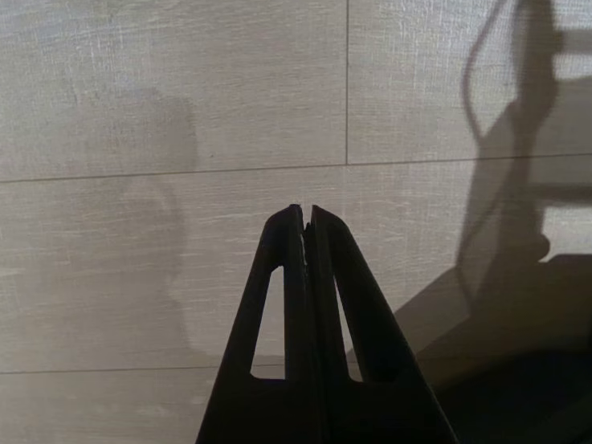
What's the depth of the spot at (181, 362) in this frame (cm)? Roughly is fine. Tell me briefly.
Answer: The scene depth at the spot at (181, 362) is 50 centimetres.
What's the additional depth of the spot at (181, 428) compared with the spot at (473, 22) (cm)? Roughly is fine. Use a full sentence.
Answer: The difference in camera distance, the spot at (181, 428) minus the spot at (473, 22), is 12 centimetres.
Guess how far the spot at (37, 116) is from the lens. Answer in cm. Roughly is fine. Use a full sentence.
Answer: The camera is separated from the spot at (37, 116) by 41 centimetres.
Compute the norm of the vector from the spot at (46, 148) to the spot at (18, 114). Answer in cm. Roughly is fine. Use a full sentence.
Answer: Measured in 3D, the distance from the spot at (46, 148) to the spot at (18, 114) is 3 centimetres.
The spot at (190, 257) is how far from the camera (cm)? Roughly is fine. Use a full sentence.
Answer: The spot at (190, 257) has a depth from the camera of 46 centimetres.
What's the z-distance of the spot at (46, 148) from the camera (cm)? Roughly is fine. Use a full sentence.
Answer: The estimated depth of the spot at (46, 148) from the camera is 42 centimetres.
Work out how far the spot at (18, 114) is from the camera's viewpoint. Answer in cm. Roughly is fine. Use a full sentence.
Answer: From the lens, the spot at (18, 114) is about 41 centimetres away.
